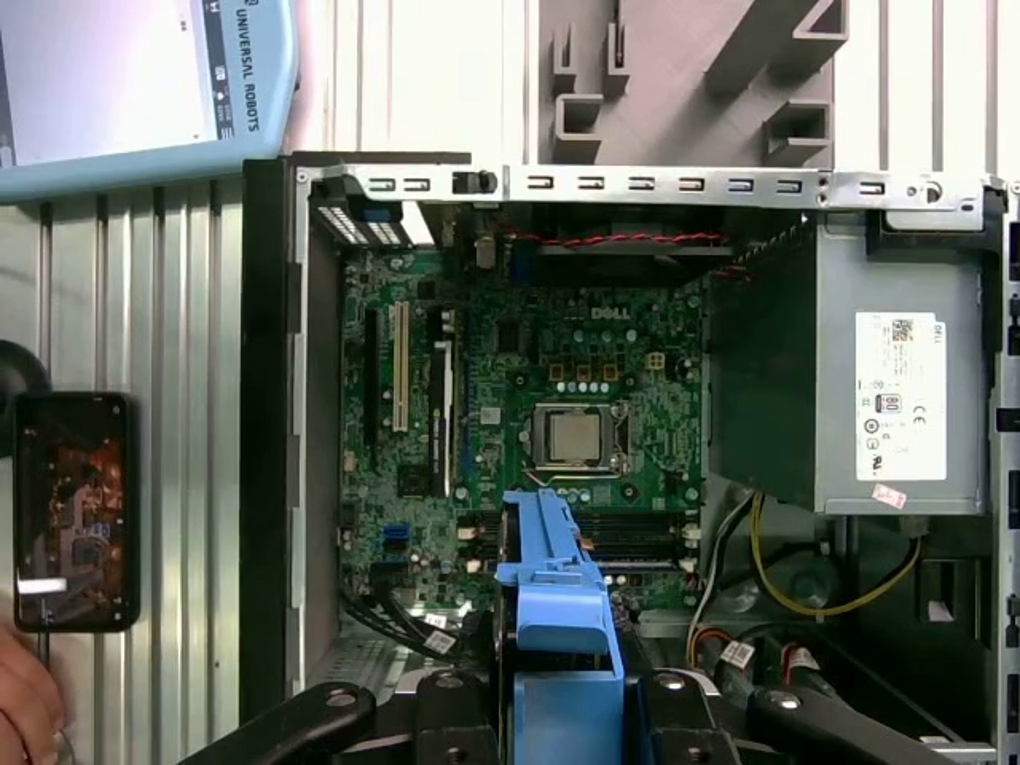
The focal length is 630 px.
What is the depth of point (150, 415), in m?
0.441
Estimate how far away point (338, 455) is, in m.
0.424
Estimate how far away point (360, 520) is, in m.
0.423
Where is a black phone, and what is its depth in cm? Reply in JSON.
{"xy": [72, 510], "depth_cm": 42.7}
